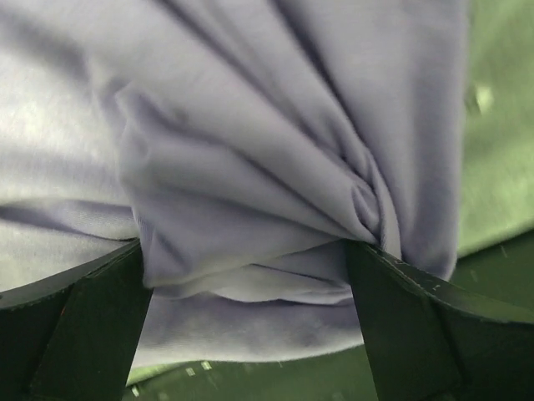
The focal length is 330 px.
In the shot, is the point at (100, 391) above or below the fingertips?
Below.
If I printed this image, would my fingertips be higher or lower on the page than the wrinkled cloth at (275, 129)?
Lower.
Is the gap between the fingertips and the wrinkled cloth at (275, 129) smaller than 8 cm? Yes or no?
Yes.
